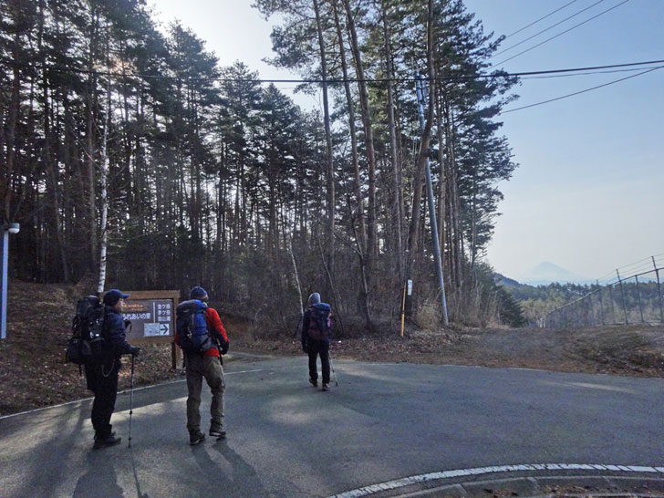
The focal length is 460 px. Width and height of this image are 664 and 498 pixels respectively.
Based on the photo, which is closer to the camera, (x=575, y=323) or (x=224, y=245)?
(x=575, y=323)

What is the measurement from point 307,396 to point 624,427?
478cm

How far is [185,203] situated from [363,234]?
1910 cm

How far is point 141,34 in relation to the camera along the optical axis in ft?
72.8

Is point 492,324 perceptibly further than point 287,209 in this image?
No

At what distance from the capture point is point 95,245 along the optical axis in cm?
2070

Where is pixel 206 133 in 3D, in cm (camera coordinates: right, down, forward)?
(-893, -821, 3253)

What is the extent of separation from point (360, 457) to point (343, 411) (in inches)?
76.2

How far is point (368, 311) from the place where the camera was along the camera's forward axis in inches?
696

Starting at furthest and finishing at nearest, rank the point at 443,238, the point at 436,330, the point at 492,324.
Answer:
the point at 443,238
the point at 492,324
the point at 436,330

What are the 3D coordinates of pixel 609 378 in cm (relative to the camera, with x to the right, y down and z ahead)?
(594, 278, 977)

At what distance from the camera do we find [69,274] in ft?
94.4

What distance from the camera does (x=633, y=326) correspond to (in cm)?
1512

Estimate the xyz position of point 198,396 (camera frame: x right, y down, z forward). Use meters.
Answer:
(-1.66, 1.83, 5.67)

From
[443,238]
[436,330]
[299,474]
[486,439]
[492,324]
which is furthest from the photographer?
[443,238]

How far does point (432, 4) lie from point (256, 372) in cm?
1638

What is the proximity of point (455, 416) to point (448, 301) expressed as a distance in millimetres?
15824

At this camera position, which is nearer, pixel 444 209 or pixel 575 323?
pixel 575 323

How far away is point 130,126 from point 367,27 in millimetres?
13233

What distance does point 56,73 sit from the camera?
21.2 metres

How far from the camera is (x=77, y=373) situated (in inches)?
433

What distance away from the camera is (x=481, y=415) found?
6.64m

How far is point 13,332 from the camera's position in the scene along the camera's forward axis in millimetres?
12586
